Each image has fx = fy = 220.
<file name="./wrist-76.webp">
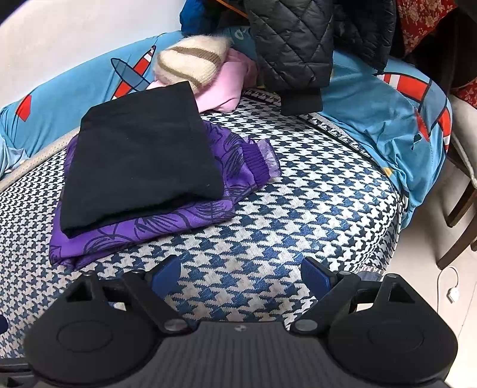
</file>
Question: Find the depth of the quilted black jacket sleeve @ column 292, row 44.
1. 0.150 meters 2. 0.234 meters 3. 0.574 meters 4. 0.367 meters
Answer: 2

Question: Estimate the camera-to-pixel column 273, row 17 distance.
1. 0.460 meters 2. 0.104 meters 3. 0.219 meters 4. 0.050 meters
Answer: 3

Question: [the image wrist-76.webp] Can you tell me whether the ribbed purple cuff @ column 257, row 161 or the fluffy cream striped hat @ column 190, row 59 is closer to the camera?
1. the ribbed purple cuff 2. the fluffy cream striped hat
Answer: 1

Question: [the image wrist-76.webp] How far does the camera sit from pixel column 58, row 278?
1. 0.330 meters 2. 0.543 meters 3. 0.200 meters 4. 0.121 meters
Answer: 3

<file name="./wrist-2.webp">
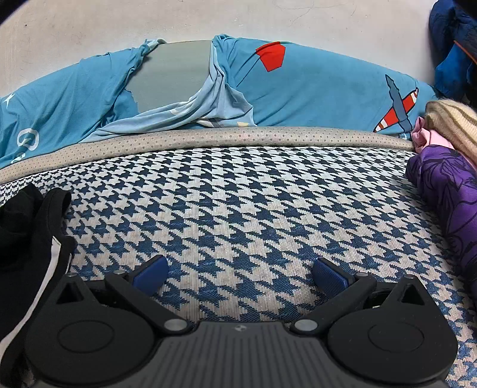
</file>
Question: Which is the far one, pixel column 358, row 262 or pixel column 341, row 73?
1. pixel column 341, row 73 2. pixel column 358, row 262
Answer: 1

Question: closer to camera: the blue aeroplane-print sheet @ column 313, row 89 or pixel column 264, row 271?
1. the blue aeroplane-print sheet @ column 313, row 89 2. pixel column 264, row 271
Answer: 2

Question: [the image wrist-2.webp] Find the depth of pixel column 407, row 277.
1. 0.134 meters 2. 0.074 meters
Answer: 2

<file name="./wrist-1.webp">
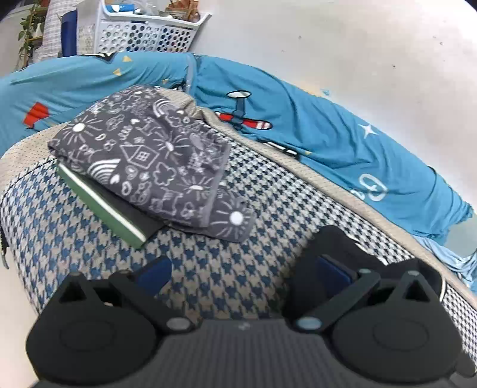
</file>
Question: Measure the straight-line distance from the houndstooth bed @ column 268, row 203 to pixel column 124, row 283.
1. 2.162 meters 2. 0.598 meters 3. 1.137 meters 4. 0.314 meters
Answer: 4

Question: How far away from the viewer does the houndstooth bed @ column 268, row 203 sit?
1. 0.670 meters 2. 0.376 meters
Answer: 2

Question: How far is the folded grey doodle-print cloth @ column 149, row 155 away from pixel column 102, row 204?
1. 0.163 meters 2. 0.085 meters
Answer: 2

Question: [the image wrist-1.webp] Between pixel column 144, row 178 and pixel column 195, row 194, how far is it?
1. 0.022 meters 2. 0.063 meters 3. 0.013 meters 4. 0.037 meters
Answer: 2

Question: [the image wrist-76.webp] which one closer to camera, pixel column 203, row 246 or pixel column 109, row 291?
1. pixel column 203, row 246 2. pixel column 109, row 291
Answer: 2

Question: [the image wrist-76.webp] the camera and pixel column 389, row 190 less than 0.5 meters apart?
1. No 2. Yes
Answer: 2

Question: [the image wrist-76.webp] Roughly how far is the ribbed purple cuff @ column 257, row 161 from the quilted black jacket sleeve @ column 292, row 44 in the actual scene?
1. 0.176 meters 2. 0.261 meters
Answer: 1

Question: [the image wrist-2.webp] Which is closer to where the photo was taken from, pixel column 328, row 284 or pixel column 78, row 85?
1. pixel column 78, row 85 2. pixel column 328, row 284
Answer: 2

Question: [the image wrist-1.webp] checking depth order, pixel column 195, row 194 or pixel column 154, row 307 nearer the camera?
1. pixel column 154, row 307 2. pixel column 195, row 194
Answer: 1

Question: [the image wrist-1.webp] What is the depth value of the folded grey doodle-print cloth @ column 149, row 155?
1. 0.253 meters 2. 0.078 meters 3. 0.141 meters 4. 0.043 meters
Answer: 1

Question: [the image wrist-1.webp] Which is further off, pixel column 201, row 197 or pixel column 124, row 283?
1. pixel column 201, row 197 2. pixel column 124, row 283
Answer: 1

